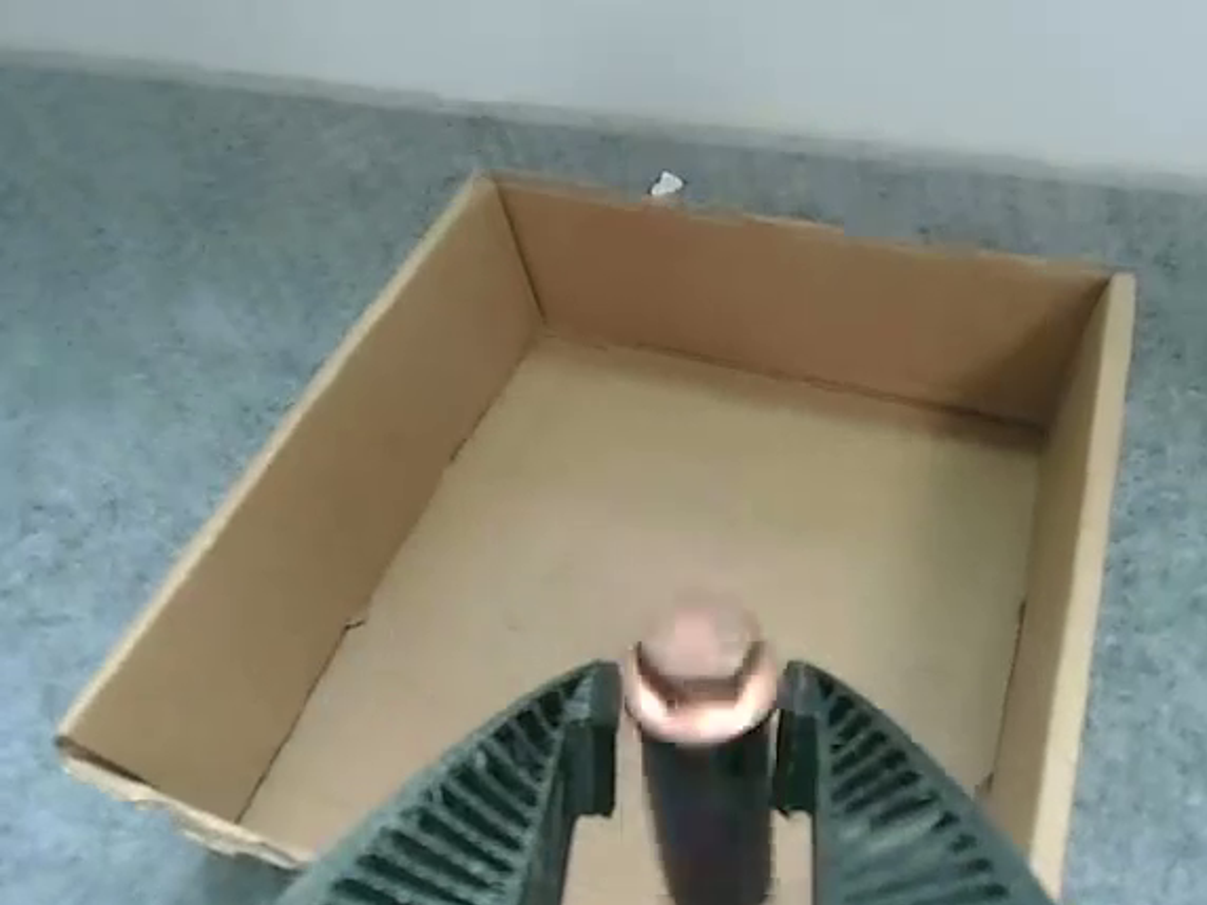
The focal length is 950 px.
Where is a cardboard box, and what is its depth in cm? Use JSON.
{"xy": [602, 406], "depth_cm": 24.8}
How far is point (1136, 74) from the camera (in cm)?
26.2
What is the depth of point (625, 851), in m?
0.184
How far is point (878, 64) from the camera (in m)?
0.282
